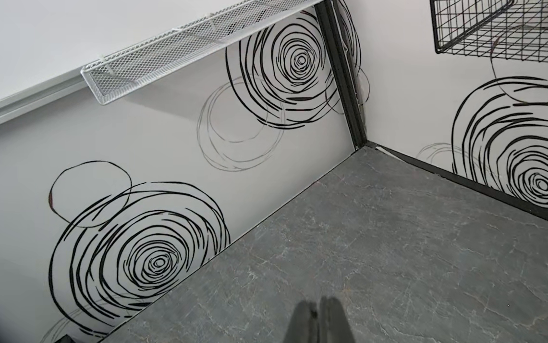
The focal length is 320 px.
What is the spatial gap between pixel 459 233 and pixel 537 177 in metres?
0.158

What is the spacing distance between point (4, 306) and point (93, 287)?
125mm

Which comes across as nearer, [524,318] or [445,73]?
[524,318]

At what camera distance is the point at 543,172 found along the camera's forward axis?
47.0 centimetres

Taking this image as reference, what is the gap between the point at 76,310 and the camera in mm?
691

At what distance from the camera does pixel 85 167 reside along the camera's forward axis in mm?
620

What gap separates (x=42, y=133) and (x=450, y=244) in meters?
0.680

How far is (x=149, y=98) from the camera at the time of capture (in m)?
0.625

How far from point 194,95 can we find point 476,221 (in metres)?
0.558

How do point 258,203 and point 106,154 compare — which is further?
point 258,203

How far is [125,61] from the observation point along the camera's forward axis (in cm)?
54.3

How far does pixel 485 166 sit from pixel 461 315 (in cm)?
28.1

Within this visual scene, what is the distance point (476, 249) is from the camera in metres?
0.467

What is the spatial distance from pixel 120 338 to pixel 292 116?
0.511 metres

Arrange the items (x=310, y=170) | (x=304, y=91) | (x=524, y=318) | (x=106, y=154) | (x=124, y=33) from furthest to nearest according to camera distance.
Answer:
(x=310, y=170), (x=304, y=91), (x=106, y=154), (x=124, y=33), (x=524, y=318)

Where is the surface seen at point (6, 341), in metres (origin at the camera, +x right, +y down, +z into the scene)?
(-0.449, 0.265, 0.658)

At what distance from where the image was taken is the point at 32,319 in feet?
2.179

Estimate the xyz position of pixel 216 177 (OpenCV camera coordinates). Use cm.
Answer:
(-11.8, 0.7, 72.9)

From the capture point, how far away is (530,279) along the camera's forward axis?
0.404m

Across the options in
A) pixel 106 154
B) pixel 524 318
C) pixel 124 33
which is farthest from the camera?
pixel 106 154

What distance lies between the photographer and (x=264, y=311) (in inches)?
21.59

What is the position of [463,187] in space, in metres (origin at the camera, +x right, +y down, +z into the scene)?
(0.355, 0.028, 0.566)

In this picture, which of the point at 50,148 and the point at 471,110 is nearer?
the point at 471,110
